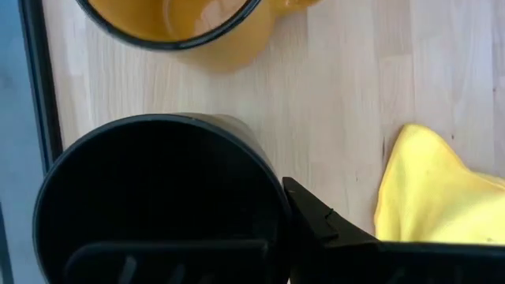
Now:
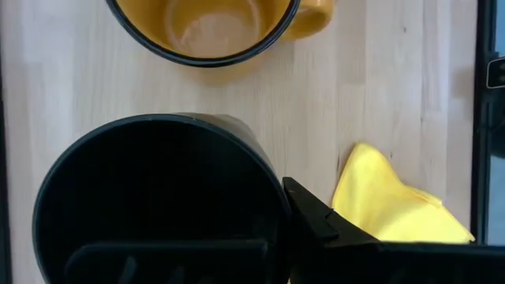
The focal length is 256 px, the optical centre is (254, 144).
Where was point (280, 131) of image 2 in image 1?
[313, 117]
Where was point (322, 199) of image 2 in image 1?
[366, 190]
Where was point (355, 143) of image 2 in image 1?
[403, 124]
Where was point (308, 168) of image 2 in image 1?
[347, 156]
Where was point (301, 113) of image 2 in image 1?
[335, 96]
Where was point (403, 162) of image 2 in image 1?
[470, 144]
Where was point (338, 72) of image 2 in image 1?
[378, 43]
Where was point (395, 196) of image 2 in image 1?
[460, 185]
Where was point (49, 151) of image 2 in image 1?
hidden
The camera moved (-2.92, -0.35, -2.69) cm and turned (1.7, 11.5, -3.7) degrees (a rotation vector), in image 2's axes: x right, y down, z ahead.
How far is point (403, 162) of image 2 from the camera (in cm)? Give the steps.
In image 1: (470, 144)
Lens distortion: small
With the camera's turn undone = (470, 144) rotated by (-1.7, -11.5, 3.7) degrees = (394, 162)
Parallax in x = 394 - 403 = -9 px, too small to triangulate
Depth: about 40.8 cm
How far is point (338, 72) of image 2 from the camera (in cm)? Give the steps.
In image 1: (378, 43)
Lens distortion: small
With the camera's turn undone = (378, 43) rotated by (-1.7, -11.5, 3.7) degrees = (324, 65)
Parallax in x = 324 - 338 = -14 px
Pixels from centre = 324 - 254 = 70 px
Depth = (focal length * move right - pixels from centre * move ahead) / parallax = (256 * (-2.92) - 70 * (-2.69)) / (-14) = (-747.52 - (-188.3)) / (-14) = -559.22 / (-14) = 39.9 cm
